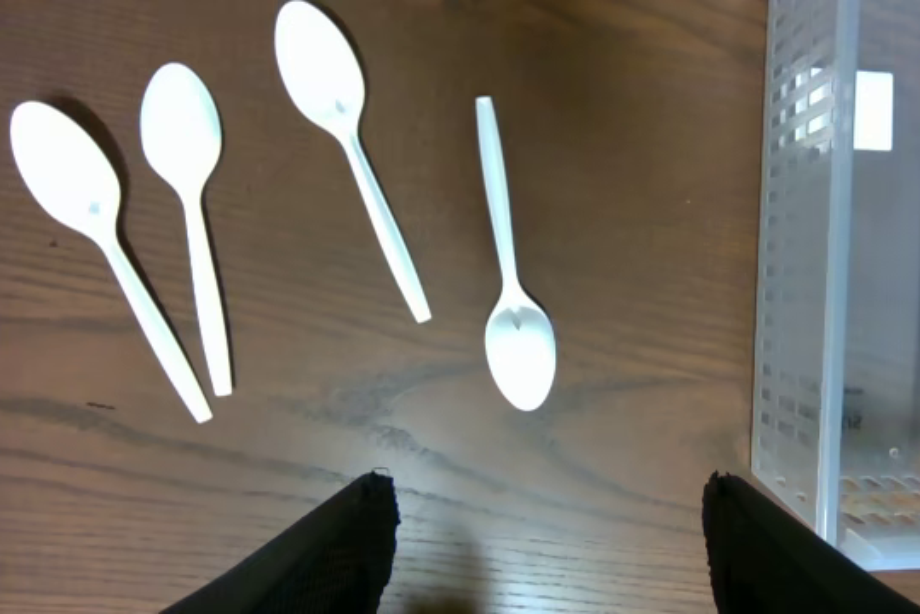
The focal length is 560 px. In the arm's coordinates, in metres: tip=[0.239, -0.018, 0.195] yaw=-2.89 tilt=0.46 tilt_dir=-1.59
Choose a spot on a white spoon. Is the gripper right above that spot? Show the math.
White spoon: pixel (518, 340)
Where the gripper would land: (491, 364)
Error right in the picture ≈ 0.015 m
Error up in the picture ≈ 0.014 m
Picture right, in the arm's axes = (cos(yaw), sin(yaw)) = (cos(-2.89), sin(-2.89)) = (-0.969, -0.249)
Picture up, in the arm's axes = (-sin(yaw), cos(yaw)) = (0.249, -0.969)
Move = error right × picture right + error up × picture up = 0.015 × (-0.969, -0.249) + 0.014 × (0.249, -0.969) = (-0.011, -0.017) m
New position = tip + move = (0.239, -0.018) + (-0.011, -0.017) = (0.228, -0.035) m
Distance to move = √((-0.011)² + (-0.017)²) = 0.02025 m
Lined up (within 0.02 m)? 0.02025 ≥ 0.02, so no
